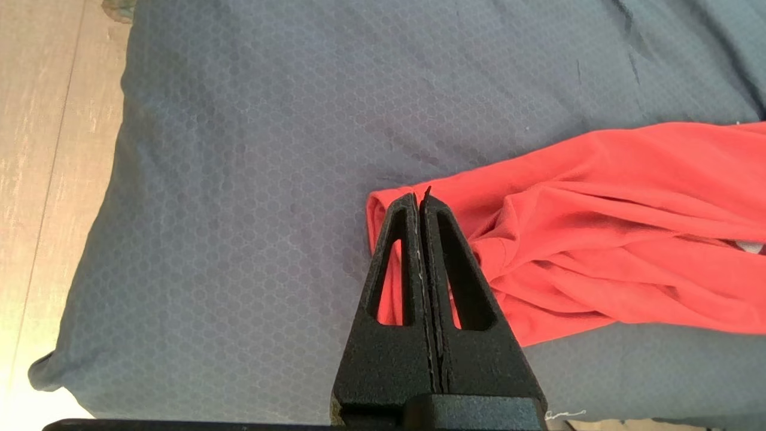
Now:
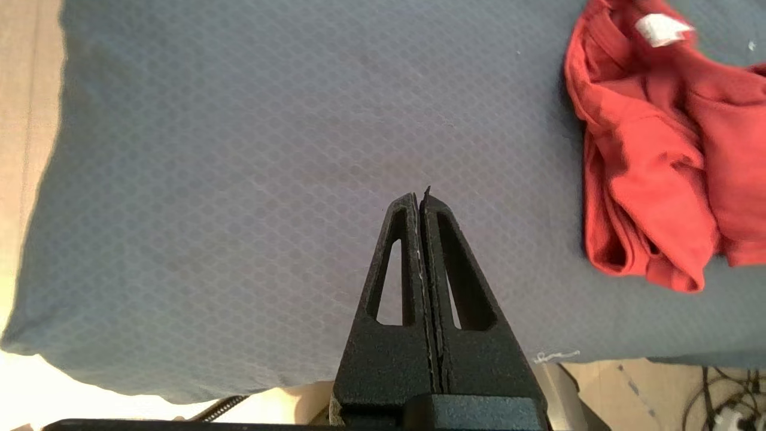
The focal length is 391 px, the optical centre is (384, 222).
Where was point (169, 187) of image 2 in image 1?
[213, 243]
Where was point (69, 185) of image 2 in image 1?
[120, 237]
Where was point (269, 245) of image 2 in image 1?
[300, 300]
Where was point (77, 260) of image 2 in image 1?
[121, 307]
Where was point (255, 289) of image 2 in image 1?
[284, 342]
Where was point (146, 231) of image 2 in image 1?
[188, 284]
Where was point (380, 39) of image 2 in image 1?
[409, 114]
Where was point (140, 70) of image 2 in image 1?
[195, 136]
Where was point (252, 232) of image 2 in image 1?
[285, 288]
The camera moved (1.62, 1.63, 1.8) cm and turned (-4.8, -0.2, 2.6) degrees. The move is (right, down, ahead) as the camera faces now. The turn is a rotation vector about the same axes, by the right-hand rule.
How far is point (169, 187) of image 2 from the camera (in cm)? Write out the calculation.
In image 1: (213, 243)
Lens distortion: small
With the camera's turn undone = (213, 243) rotated by (4.8, 0.2, -2.6) degrees = (215, 218)
Disparity in x = 215 − 169 = 46 px
Pixels from centre = 215 − 384 = -169 px
Depth = (focal length × move right − pixels from centre × move ahead) / disparity = (391 × 1.62 − (-169) × 1.8) / 46 = (633.42 − (-304.2)) / 46 = 937.62 / 46 = 20.4 cm
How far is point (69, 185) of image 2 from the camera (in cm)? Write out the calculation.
In image 1: (120, 237)
Lens distortion: small
With the camera's turn undone = (120, 237) rotated by (4.8, 0.2, -2.6) degrees = (122, 216)
Disparity in x = 122 − 69 = 53 px
Pixels from centre = 122 − 384 = -262 px
Depth = (focal length × move right − pixels from centre × move ahead) / disparity = (391 × 1.62 − (-262) × 1.8) / 53 = (633.42 − (-471.6)) / 53 = 1105.02 / 53 = 20.8 cm
